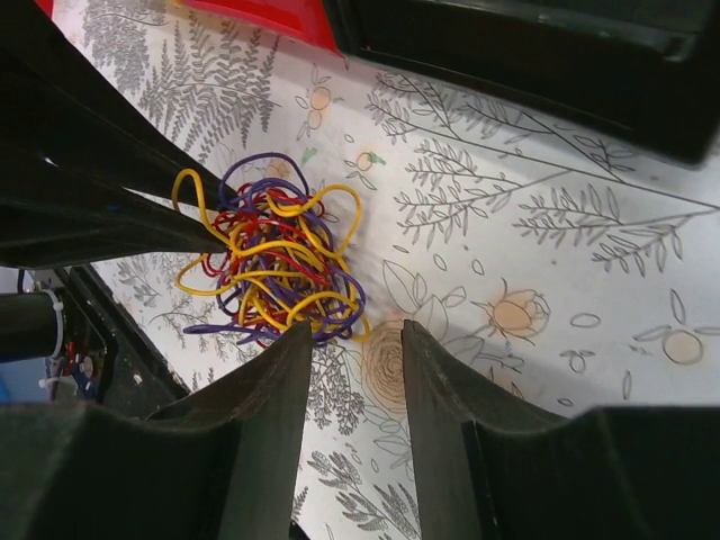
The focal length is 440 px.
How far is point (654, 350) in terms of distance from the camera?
12.6 cm

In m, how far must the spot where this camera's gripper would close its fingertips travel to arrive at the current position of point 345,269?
0.041

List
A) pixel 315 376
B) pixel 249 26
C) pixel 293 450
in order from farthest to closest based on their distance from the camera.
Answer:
pixel 249 26, pixel 315 376, pixel 293 450

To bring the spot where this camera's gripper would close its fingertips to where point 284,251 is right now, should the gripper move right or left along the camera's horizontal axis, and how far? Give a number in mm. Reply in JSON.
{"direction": "left", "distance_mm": 27}

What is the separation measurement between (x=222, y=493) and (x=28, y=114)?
142 millimetres

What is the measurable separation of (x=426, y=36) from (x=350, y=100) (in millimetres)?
72

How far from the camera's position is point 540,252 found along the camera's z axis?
0.146m

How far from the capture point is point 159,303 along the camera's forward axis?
310 mm

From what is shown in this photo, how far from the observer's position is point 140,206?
0.493 ft

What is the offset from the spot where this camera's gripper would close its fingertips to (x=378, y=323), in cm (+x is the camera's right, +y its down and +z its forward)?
(0.9, 0.2, 3.9)

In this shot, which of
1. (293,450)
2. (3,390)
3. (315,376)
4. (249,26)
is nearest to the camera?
(293,450)

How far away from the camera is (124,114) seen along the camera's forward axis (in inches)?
5.75

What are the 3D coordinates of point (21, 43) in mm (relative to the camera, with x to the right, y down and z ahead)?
(-94, -64, 122)

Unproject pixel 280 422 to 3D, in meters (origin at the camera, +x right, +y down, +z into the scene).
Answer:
(-0.017, 0.031, 0.093)

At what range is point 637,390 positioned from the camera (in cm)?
12.9

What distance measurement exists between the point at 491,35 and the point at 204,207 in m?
0.117

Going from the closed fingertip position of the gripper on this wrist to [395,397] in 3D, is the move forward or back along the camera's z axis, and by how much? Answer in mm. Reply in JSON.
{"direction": "forward", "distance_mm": 35}

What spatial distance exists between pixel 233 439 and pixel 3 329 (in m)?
0.419

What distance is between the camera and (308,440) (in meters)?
0.217

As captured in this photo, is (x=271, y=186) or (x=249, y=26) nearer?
(x=271, y=186)

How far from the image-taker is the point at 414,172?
17.6 cm

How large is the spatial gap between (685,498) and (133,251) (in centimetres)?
18.6

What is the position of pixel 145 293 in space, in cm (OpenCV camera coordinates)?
(-15.7, 1.3, 32.2)

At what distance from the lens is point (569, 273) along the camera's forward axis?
14.0cm

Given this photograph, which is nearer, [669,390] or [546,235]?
[669,390]

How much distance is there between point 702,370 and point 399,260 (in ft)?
0.341

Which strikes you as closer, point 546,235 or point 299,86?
point 546,235
